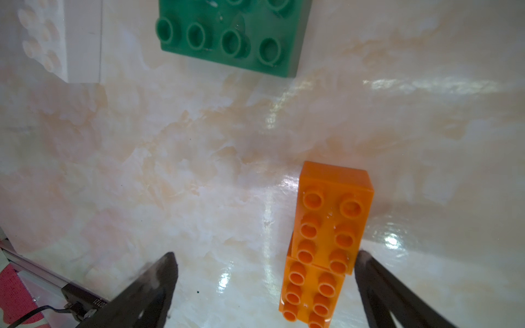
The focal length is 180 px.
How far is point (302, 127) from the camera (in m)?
0.10
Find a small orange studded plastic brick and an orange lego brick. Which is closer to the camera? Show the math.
Small orange studded plastic brick: at (336, 189), depth ≈ 8.1 cm
Orange lego brick: at (310, 290), depth ≈ 10.6 cm
Comparison: 8.1 < 10.6
Closer to the camera: small orange studded plastic brick
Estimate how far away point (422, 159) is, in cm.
8.5
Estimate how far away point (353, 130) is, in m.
0.09
